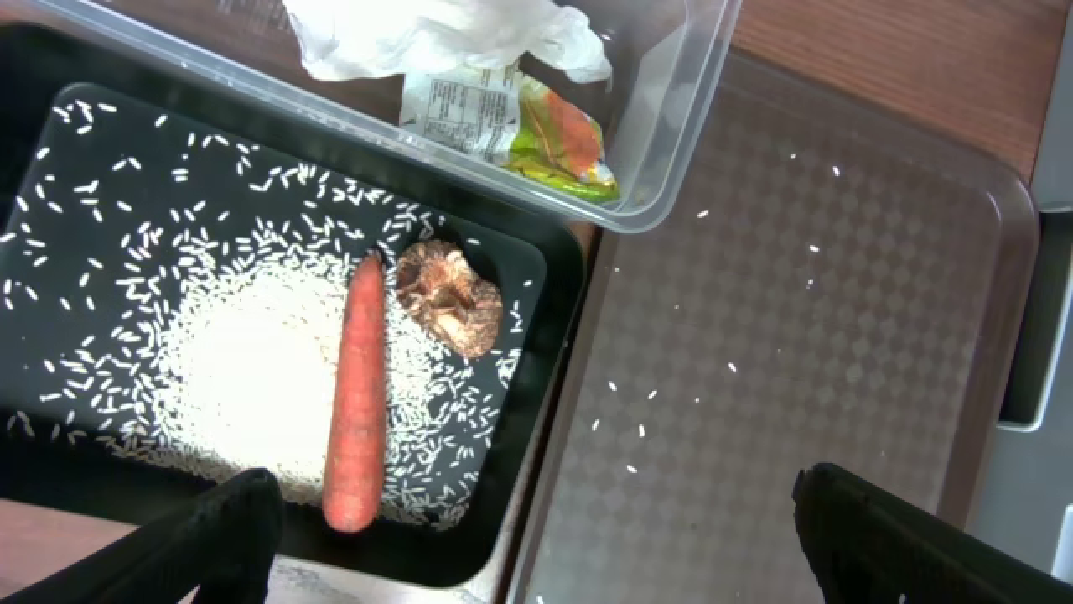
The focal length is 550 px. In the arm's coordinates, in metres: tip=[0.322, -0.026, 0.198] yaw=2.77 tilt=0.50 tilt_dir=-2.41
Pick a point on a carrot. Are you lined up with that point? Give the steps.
Carrot: at (359, 413)
Spot straight below the gripper: (447, 359)
Offset right in the image ≈ -0.043 m
Offset up in the image ≈ -0.023 m
Image right, in the arm's axes = (cos(yaw), sin(yaw)) = (cos(2.77), sin(2.77)) = (-0.932, 0.363)
Image up, in the arm's axes = (-sin(yaw), cos(yaw)) = (-0.363, -0.932)
Move = offset right × image right + offset up × image up = -0.043 × (-0.932, 0.363) + (-0.023) × (-0.363, -0.932) = (0.048, 0.006) m
Target = tip + move = (0.322, -0.026) + (0.048, 0.006) = (0.370, -0.020) m
Distance to move = √(0.048² + 0.006²) = 0.048 m
Lined up (within 0.02 m)? 0.048 ≥ 0.02, so no
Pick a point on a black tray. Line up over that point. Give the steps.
Black tray: at (94, 485)
Spot straight below the gripper: (447, 359)
Offset right in the image ≈ -0.161 m
Offset up in the image ≈ -0.055 m
Image right, in the arm's axes = (cos(yaw), sin(yaw)) = (cos(2.77), sin(2.77)) = (-0.932, 0.363)
Image up, in the arm's axes = (-sin(yaw), cos(yaw)) = (-0.363, -0.932)
Move = offset right × image right + offset up × image up = -0.161 × (-0.932, 0.363) + (-0.055) × (-0.363, -0.932) = (0.170, -0.007) m
Target = tip + move = (0.322, -0.026) + (0.170, -0.007) = (0.492, -0.033) m
Distance to move = √(0.170² + (-0.007)²) = 0.170 m
Lined up already (within 0.02 m)? 0.170 ≥ 0.02, so no
